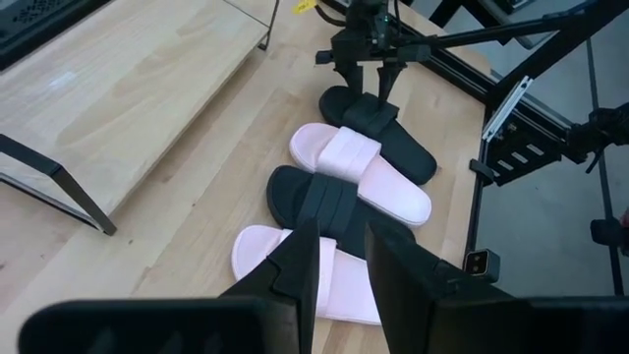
### Would the gripper's fingertips need to travel 0.8 m or less in a straight line to reach the textured slide located at (332,151)? Answer yes or no.
Yes

### In terms of horizontal position, is the gripper to the right of the shelved pink slide located at (346,303)? Answer yes or no.
No

### For the gripper to avoid the shelved pink slide located at (346,303), is the correct image-space direction down or up?
Up

